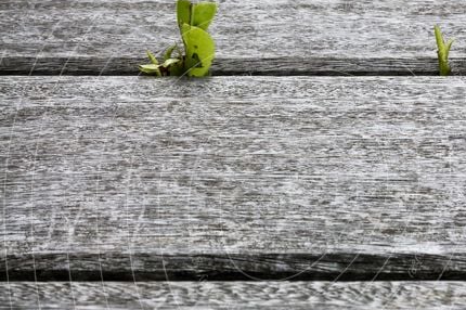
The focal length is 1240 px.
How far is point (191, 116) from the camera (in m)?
0.627
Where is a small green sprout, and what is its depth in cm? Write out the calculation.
Location: (191, 42)
Edge pixels: (168, 75), (210, 1)
Apparent span = √((210 - 168)² + (75 - 1)²) = 85 px
True span ≈ 4.5 cm
Distance = focal length · true span / apparent span = 1240 · 4.5 / 85 = 65.6 cm
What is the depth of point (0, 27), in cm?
69.4
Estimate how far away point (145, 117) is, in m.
0.628
